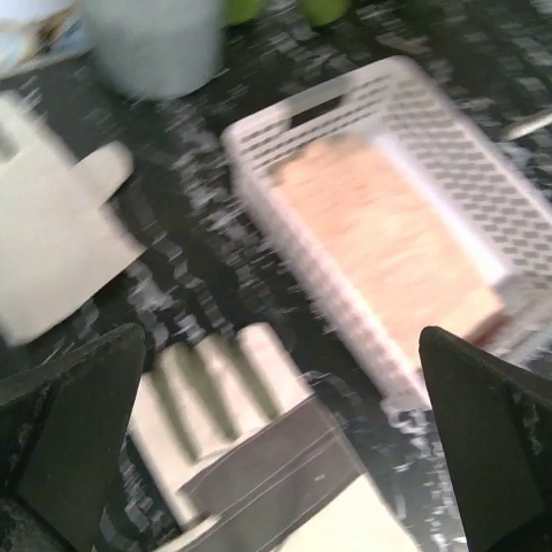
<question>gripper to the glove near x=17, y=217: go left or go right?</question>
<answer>left</answer>
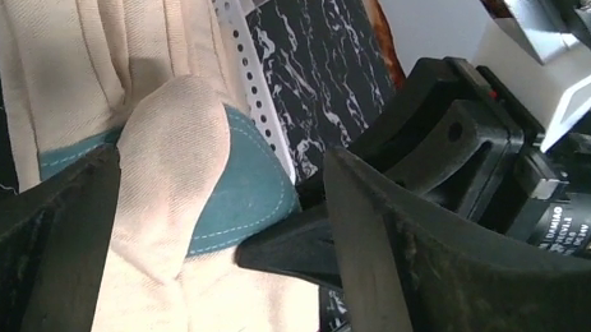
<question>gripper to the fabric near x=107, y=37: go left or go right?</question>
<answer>left</answer>
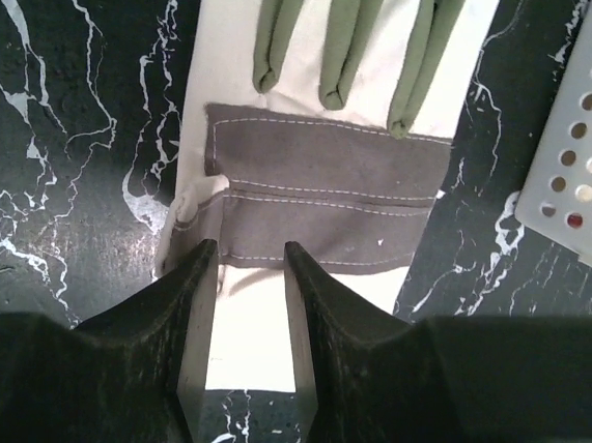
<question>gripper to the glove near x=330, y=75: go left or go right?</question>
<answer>right</answer>
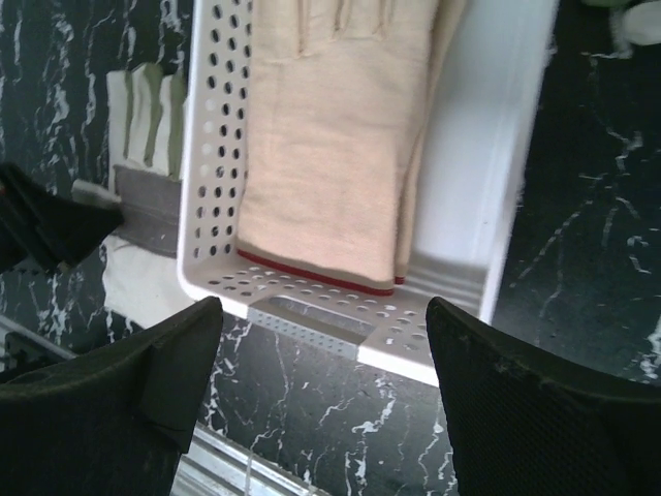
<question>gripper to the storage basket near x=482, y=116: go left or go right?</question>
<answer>right</answer>
